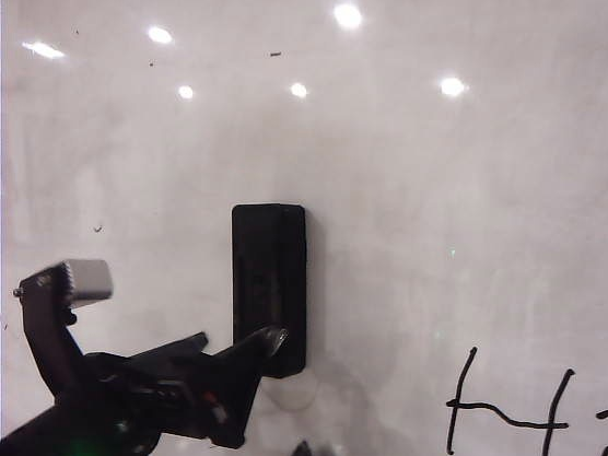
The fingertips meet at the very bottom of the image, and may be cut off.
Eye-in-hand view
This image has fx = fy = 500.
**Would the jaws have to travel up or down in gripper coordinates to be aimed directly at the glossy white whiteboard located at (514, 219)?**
down

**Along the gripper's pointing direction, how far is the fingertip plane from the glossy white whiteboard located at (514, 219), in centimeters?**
roughly 19.5 cm

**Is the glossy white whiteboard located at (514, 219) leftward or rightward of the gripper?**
right

